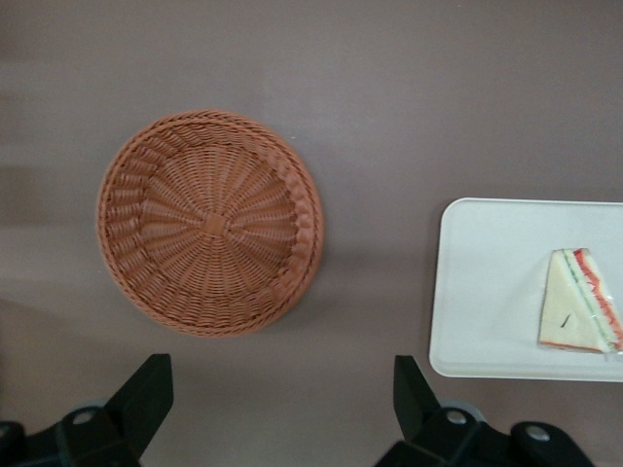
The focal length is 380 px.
> distance camera pixel (310, 379)
Use a full sentence.
The distance from the camera to pixel (310, 379) is 572 millimeters.
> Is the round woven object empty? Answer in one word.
Yes
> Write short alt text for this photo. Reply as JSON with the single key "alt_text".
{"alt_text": "Overhead view of a grey surface with a round wicker basket, a white tray and black gripper parts at the bottom edge."}
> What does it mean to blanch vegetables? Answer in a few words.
Boil briefly, then cool quickly
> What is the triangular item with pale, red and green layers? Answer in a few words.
A sandwich wedge
> What's the distance to the bare basket @ (210, 223) from the camera position? Use a full sentence.
The distance between the lens and the bare basket @ (210, 223) is 518 millimeters.
